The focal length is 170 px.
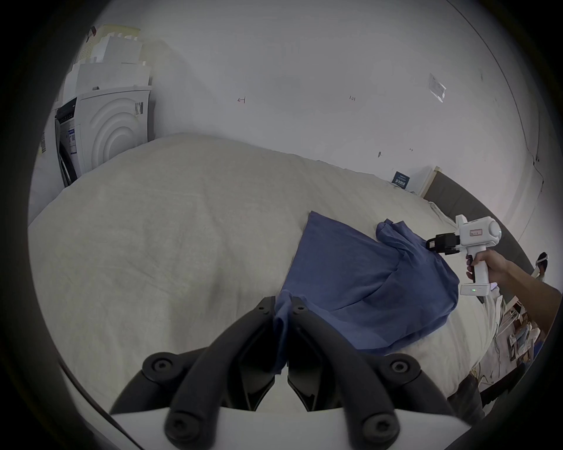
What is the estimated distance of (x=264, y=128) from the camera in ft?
2.936

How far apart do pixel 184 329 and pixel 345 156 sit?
3.863ft

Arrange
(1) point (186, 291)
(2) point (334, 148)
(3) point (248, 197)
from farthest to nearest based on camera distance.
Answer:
1. (2) point (334, 148)
2. (3) point (248, 197)
3. (1) point (186, 291)

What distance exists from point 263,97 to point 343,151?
61.3cm

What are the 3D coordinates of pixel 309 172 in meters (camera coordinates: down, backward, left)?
(-0.219, -0.664, -0.113)

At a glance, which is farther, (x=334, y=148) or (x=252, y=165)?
(x=334, y=148)

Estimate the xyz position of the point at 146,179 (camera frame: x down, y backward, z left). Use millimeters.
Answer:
(-127, -343, 369)

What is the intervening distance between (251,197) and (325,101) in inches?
33.61

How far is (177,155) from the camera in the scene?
0.510 meters

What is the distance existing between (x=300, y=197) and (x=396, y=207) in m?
0.507

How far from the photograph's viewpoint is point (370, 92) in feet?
2.406

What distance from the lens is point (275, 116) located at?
85.3 cm

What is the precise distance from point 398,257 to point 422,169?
1300 millimetres

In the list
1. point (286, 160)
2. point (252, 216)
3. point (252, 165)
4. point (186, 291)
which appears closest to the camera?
point (186, 291)

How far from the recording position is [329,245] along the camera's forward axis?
0.312m

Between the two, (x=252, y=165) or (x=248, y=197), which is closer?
(x=248, y=197)

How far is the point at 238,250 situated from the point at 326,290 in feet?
0.492

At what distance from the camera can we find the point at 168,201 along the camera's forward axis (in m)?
0.301

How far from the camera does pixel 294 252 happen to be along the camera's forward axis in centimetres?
28.5

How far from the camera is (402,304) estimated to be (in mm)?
210

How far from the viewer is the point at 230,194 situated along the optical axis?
378 millimetres

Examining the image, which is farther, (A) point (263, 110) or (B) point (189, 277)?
(A) point (263, 110)

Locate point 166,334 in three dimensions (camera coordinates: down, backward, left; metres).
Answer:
(0.123, -0.131, 0.131)
